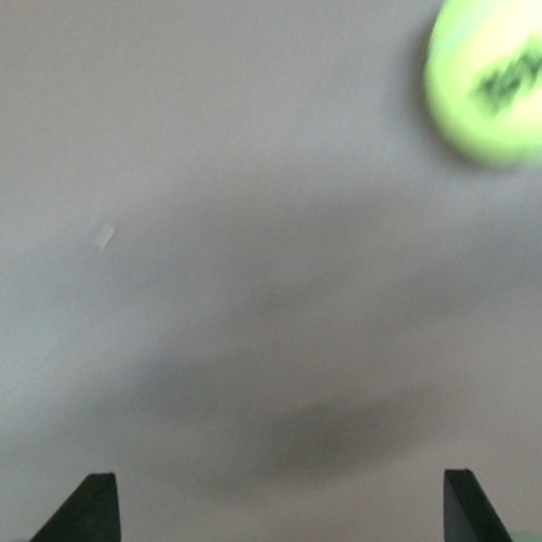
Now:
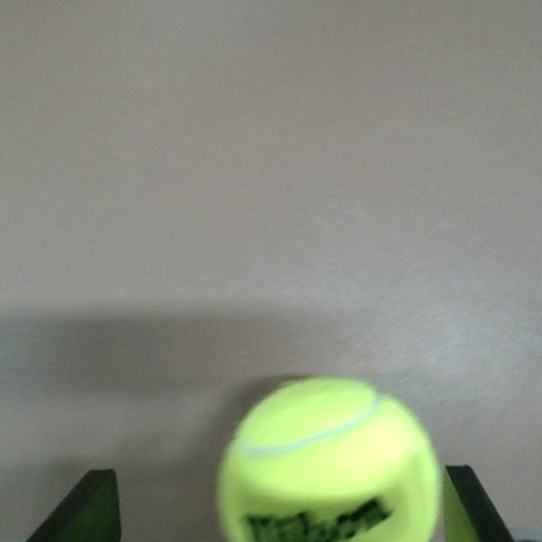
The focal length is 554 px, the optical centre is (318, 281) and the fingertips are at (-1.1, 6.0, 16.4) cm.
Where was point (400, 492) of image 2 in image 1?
out of view
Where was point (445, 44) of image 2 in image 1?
out of view
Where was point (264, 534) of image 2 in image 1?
[494, 92]
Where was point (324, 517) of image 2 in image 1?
out of view
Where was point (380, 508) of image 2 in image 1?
out of view
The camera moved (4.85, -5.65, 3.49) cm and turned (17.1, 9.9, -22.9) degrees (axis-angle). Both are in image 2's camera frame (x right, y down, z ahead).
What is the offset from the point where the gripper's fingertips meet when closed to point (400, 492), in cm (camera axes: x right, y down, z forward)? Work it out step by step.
Match in image 1: out of view, so can't triangulate
Depth: about 15.6 cm
Right of the camera = (x - centre x) * depth / focal length = (400 - 318) * 15.6 / 554 = 2.3 cm
Down from the camera = (y - centre y) * depth / focal length = (492 - 281) * 15.6 / 554 = 5.9 cm
Offset = (right, down, depth) - fingertips = (2.3, 5.9, 15.6) - (-1.1, 6.0, 16.4) = (3.4, -0.1, -0.8) cm
Would closing now pinch that exact spot? maybe
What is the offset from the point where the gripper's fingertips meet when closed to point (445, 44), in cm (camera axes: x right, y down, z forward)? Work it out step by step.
Match in image 1: out of view, so can't triangulate
Depth: about 24.2 cm
Right of the camera = (x - centre x) * depth / focal length = (445 - 318) * 24.2 / 554 = 5.5 cm
Down from the camera = (y - centre y) * depth / focal length = (44 - 281) * 24.2 / 554 = -10.4 cm
Offset = (right, down, depth) - fingertips = (5.5, -10.4, 24.2) - (-1.1, 6.0, 16.4) = (6.6, -16.4, 7.8) cm
Would closing now pinch that exact spot? no
